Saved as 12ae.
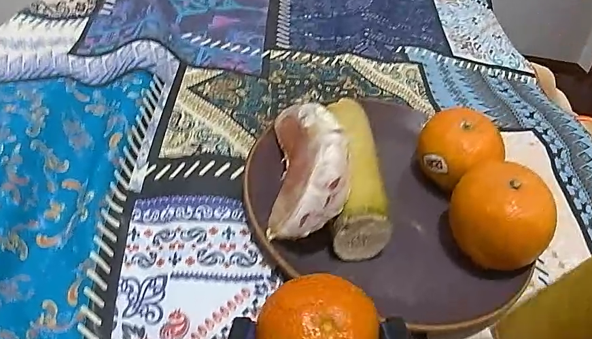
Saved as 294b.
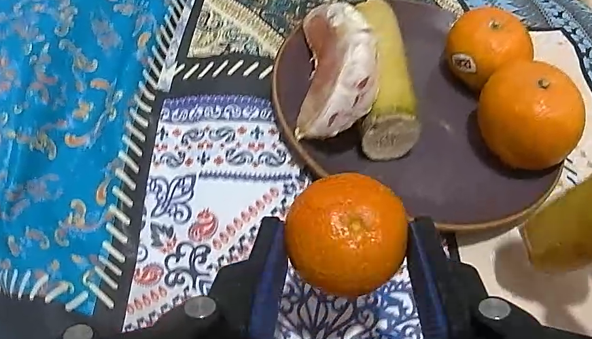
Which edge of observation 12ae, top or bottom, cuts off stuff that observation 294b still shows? Bottom
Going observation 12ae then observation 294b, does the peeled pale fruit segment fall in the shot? No
